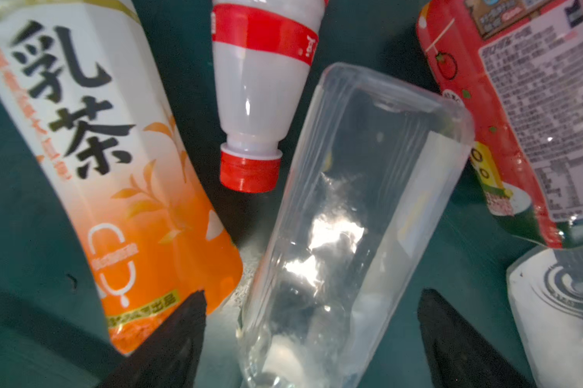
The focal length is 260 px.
Between the red-capped white bottle at (260,75) and the orange-labelled bottle at (96,135), which would max() with key set to pixel x return, the orange-labelled bottle at (96,135) or the red-capped white bottle at (260,75)?
a) the orange-labelled bottle
b) the red-capped white bottle
b
Say someone nudges the orange-labelled bottle at (96,135) straight toward the middle of the picture. Would it slide left or right?
a) left
b) right
b
